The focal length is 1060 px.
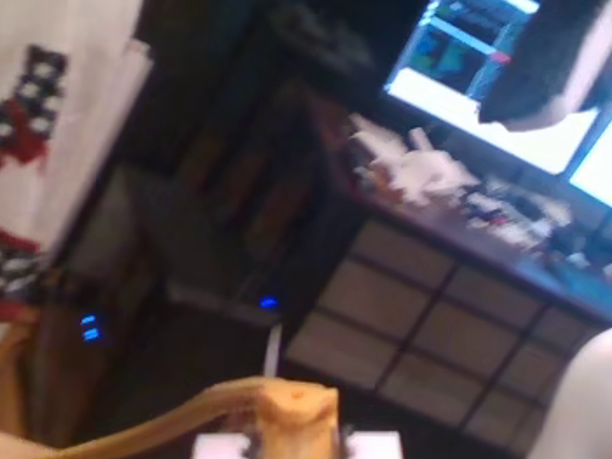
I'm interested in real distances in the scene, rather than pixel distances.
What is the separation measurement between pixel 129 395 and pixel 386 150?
0.635 metres

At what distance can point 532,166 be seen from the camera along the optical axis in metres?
2.209

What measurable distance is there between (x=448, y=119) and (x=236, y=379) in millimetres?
775

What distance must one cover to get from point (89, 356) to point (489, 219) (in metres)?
0.771

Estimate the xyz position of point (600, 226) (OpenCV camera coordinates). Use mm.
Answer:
(622, -7, 2240)

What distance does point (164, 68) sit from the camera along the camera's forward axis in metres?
2.544

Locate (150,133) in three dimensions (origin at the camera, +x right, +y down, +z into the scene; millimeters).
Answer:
(-373, -231, 2561)

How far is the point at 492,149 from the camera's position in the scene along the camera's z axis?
7.235ft

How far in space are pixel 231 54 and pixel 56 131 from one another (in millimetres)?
1439

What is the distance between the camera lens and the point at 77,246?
2026mm

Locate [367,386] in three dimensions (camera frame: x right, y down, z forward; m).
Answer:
(0.132, 0.339, 2.302)

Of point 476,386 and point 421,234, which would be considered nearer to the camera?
point 421,234

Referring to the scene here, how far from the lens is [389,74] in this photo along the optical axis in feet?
7.151

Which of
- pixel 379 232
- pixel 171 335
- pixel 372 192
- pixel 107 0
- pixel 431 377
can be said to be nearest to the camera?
pixel 107 0

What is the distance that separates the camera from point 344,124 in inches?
81.46

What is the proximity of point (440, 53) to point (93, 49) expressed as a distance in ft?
3.705

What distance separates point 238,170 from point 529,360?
2.457ft

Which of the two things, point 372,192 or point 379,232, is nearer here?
point 372,192

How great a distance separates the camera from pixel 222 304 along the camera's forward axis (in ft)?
5.630

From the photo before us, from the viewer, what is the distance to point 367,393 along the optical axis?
7.547ft

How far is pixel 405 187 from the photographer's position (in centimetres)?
188.5

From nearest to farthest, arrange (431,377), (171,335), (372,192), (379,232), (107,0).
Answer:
(107,0) → (171,335) → (372,192) → (379,232) → (431,377)

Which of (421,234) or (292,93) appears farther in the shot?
(292,93)
